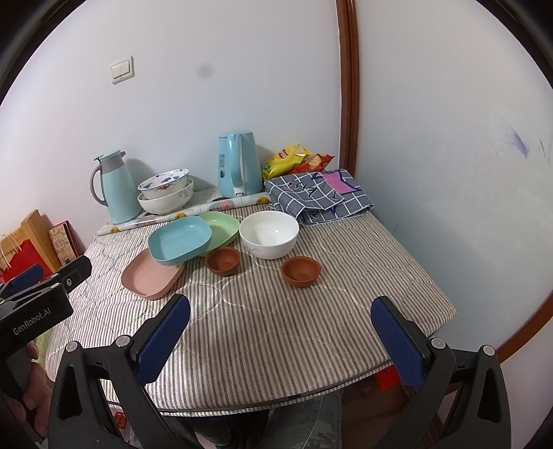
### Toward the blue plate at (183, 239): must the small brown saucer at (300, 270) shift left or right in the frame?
Left

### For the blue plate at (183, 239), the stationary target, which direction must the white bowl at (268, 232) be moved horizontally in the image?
Left

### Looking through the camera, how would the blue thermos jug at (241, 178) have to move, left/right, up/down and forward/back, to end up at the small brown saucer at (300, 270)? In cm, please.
14.7 centimetres to the right, 22.4 centimetres down, 16.8 centimetres back

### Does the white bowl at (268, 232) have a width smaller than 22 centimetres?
Yes

